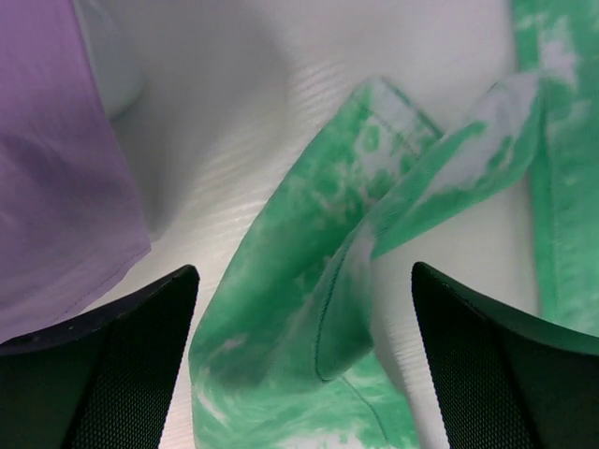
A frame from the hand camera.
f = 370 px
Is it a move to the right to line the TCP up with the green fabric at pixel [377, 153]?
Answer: yes
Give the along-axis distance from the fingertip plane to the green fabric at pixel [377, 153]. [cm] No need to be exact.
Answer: 6
